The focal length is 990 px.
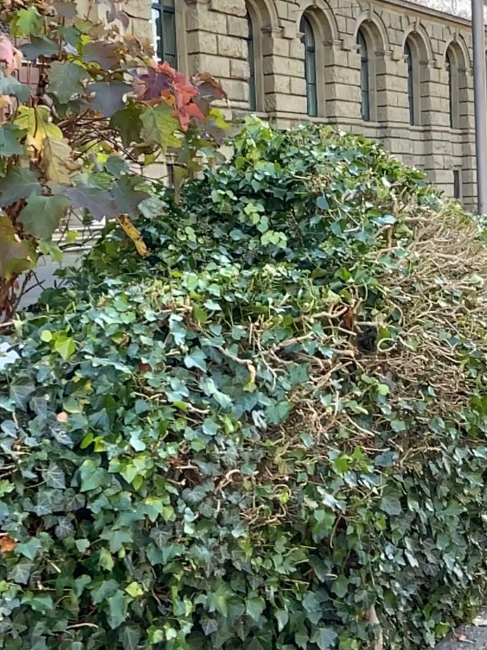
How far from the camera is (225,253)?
11.2 feet

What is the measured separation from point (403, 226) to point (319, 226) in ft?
1.44

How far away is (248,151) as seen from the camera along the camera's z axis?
402 cm

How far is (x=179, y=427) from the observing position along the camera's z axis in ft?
8.72

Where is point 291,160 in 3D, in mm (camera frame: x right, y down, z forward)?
(193, -665, 3983)

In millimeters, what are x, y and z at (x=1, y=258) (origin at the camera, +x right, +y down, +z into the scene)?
(-706, -193, 2899)

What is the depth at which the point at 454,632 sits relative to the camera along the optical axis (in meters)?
3.85

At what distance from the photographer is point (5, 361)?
2.53m

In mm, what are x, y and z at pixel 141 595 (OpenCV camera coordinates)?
(-249, 656, 2505)

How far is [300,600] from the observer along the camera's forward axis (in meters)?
3.03

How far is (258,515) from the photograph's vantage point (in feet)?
9.39

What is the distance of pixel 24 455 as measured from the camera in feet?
7.76

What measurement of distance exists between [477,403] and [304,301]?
1167mm

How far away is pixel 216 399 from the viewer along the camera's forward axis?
110 inches
